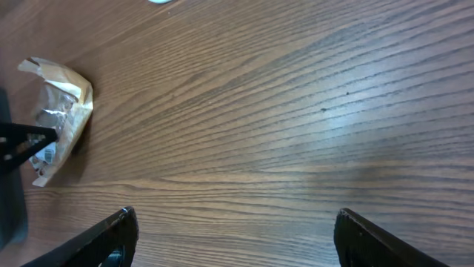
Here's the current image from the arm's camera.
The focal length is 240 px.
Q: How far forward of the tool tip is the barcode, along the tool axis? (Unit: mm) Number only.
A: 232
Q: Which direction, left or right, aligns the end effector with the barcode?
A: left
